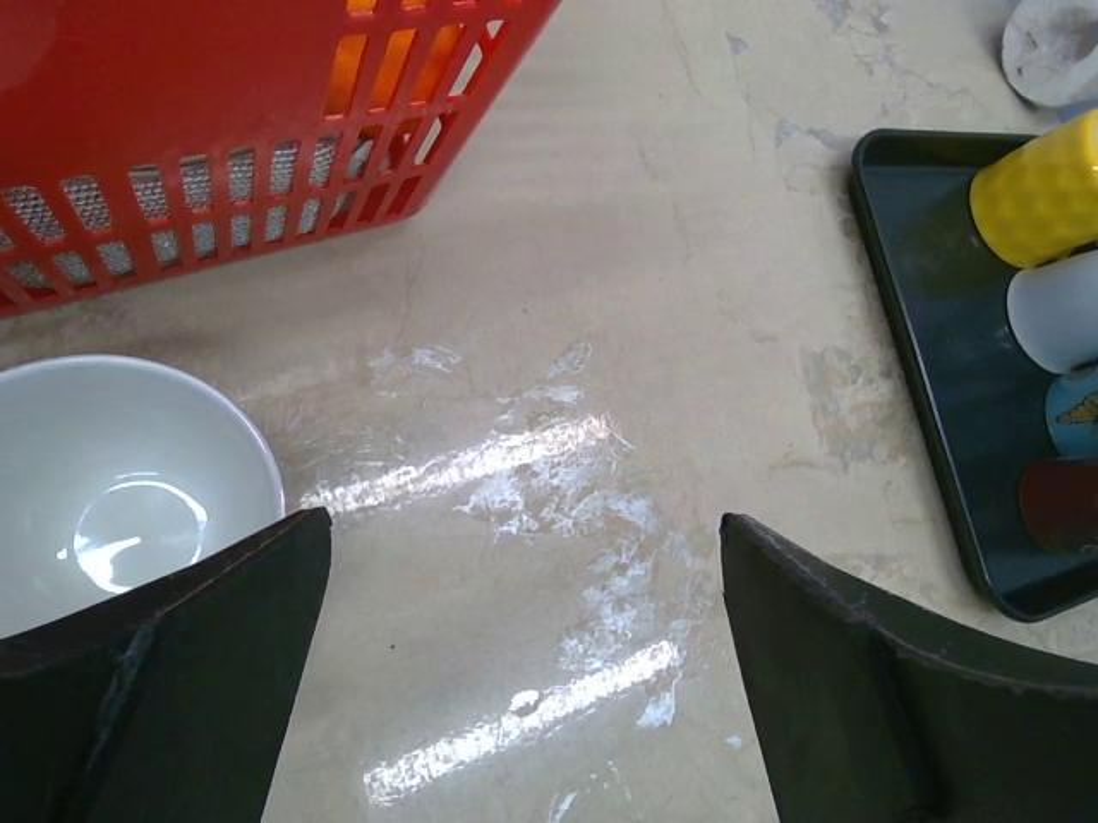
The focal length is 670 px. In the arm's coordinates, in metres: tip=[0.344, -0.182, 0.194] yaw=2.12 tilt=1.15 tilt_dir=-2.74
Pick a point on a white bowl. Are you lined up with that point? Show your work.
White bowl: pixel (120, 463)
Spot straight below the gripper: (413, 572)
Gap right in the picture ≈ -0.123 m
Gap up in the picture ≈ 0.040 m
Picture right, in the arm's axes = (cos(yaw), sin(yaw)) = (cos(2.12), sin(2.12)) = (-0.522, 0.853)
Picture up, in the arm's axes = (-sin(yaw), cos(yaw)) = (-0.853, -0.522)
Move = gap right × picture right + gap up × picture up = -0.123 × (-0.522, 0.853) + 0.040 × (-0.853, -0.522) = (0.030, -0.126) m
Goal = tip + move = (0.344, -0.182) + (0.030, -0.126) = (0.374, -0.308) m
Length of the move = √(0.030² + (-0.126)²) = 0.130 m
Lined up (within 0.02 m)? 0.130 ≥ 0.02, so no
